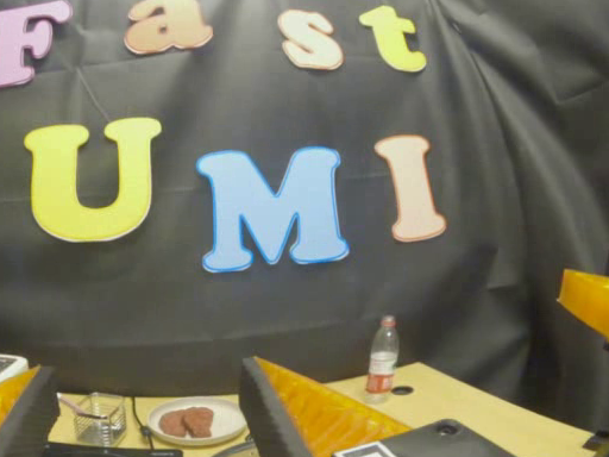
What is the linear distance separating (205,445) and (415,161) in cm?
99.4

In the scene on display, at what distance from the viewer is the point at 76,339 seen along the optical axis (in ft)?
2.55

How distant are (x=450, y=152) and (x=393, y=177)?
0.27m

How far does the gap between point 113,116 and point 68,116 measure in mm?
127

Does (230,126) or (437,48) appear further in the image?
(437,48)

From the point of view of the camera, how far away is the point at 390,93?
1156mm

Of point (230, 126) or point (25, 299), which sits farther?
point (230, 126)

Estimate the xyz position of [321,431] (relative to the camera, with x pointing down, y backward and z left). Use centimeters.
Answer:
(6.9, -10.3, -1.2)

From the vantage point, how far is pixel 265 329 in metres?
0.94

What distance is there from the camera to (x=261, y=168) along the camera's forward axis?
98.2cm

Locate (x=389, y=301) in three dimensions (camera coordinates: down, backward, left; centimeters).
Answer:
(22.6, -104.9, -25.4)

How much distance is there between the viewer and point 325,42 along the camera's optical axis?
111.4 centimetres

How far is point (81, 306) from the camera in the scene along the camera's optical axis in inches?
30.97

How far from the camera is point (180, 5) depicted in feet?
3.22

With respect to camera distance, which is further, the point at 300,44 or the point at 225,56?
the point at 300,44

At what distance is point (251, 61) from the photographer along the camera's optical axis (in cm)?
101.2

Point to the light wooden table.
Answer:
(482, 417)

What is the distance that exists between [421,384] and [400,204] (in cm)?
55.5
